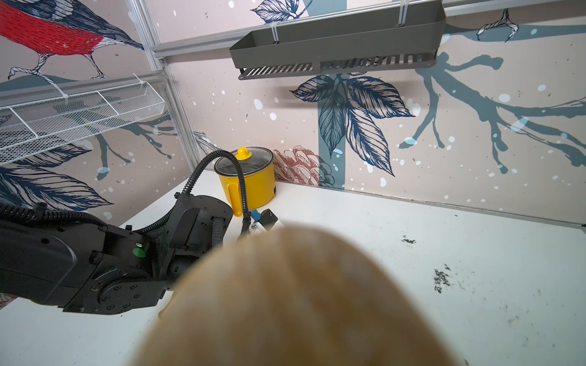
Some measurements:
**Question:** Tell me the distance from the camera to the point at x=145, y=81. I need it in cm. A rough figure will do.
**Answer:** 64 cm.

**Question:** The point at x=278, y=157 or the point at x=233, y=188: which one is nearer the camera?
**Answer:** The point at x=233, y=188.

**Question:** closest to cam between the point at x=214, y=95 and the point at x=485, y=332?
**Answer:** The point at x=485, y=332.

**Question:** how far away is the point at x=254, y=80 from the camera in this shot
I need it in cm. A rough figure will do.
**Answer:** 64 cm.

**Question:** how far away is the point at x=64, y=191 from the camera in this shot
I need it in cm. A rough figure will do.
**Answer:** 55 cm.

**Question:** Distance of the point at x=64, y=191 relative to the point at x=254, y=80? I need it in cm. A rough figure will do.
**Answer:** 60 cm.

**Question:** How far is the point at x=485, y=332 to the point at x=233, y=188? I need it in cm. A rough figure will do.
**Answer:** 53 cm.

